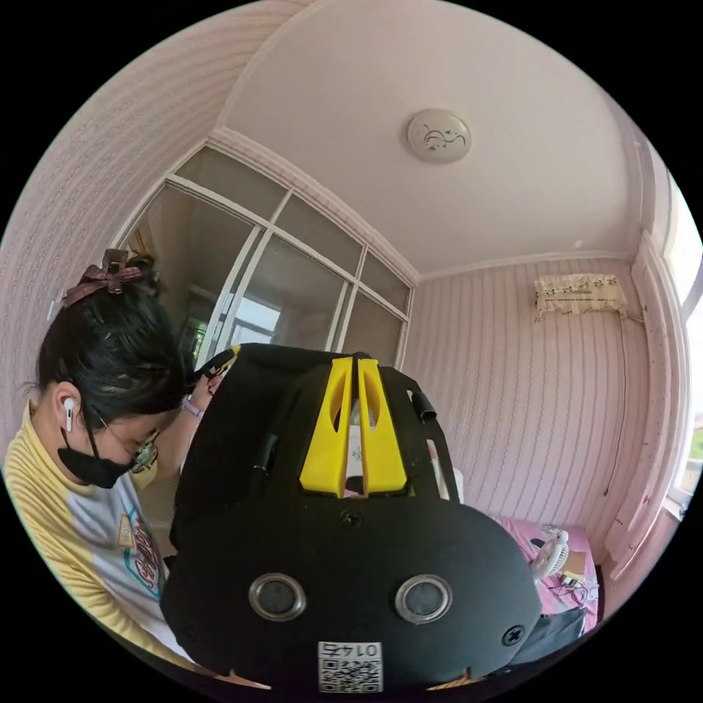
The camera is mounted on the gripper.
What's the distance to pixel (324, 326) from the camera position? ~185.7 centimetres
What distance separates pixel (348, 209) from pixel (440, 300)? ~138.9 centimetres
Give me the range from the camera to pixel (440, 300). ~218.0 centimetres
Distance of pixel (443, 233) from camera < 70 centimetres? no
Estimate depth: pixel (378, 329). ~225.1 centimetres
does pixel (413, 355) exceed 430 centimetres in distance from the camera no
